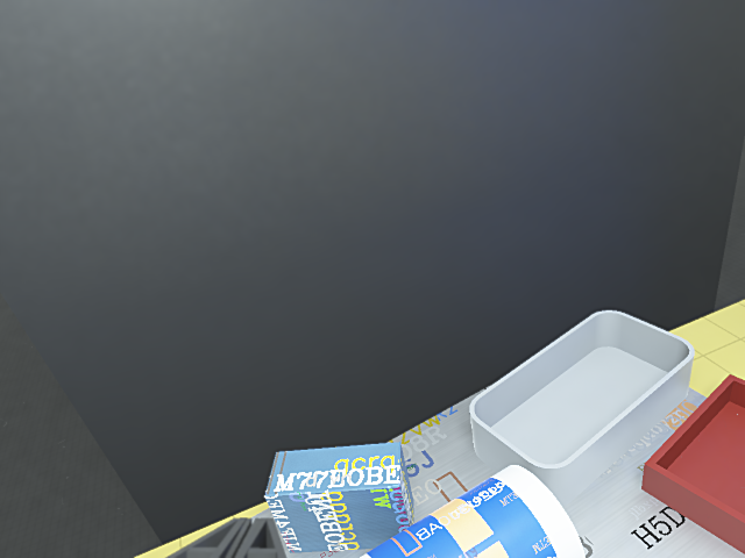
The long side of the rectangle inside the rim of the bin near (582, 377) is 15.4 cm.
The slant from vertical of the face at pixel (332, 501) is 0 deg.
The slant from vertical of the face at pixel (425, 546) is 83 deg.
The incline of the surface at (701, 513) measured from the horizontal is 90 deg.
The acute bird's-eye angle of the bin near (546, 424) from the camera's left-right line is 35 deg.
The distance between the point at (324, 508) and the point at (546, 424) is 17.3 cm.
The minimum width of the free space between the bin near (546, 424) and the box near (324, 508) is 5.6 cm.
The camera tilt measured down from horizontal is 31 deg.
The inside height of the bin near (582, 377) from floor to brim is 3.5 cm.
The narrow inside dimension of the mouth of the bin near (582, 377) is 7.3 cm.
